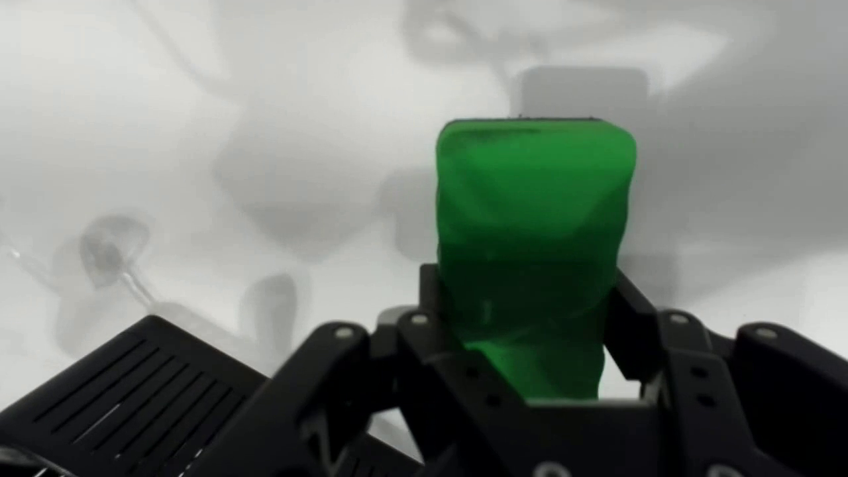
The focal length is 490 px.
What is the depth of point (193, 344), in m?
0.313
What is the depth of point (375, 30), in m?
0.232
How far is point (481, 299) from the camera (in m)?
0.153
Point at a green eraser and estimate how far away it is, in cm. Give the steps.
Location: (534, 173)
Opposite edges: (438, 258), (616, 258)
Size in the image = 616 - 438 = 178 px
True size ≈ 5.4 cm
Distance = focal length · true size / size in the image = 490 · 5.4 / 178 = 14.9 cm
